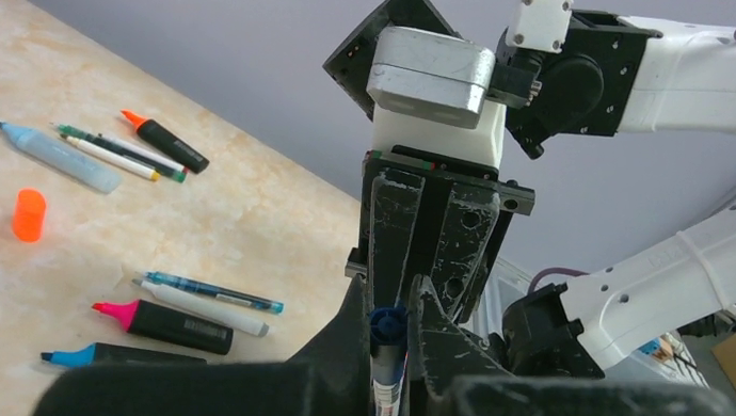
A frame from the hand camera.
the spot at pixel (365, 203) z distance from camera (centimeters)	22
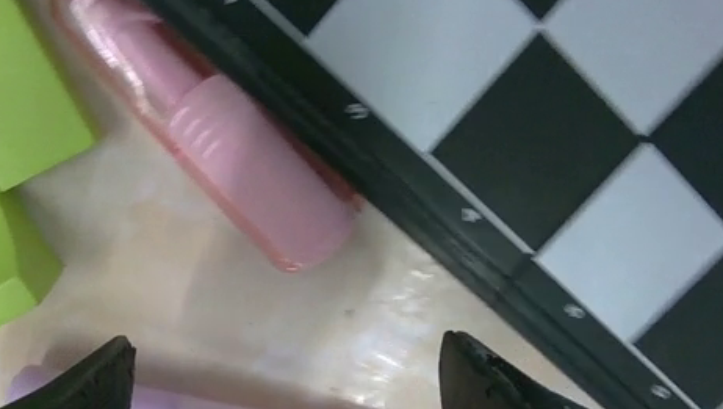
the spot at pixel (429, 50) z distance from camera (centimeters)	15
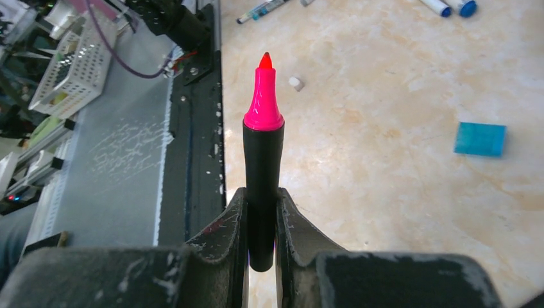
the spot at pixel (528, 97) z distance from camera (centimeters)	22
